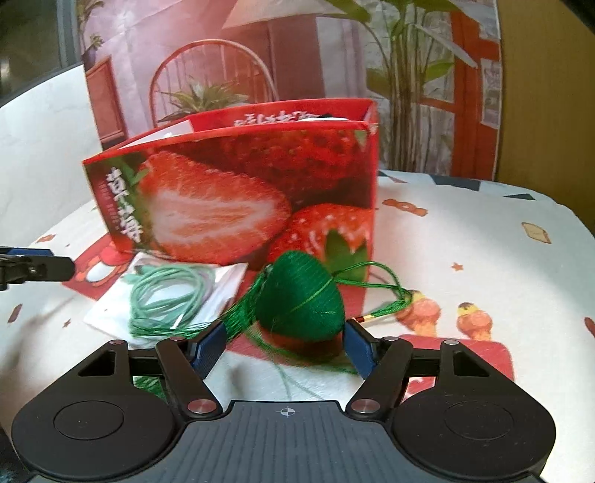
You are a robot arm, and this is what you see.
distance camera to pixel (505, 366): 13.6 cm.
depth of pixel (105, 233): 38.1 cm.
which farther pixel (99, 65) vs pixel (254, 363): Pixel (99, 65).
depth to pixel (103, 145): 84.3 cm.
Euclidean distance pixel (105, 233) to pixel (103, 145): 73.5 cm.
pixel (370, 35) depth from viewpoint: 41.6 cm.
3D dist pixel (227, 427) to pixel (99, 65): 112.1 cm.
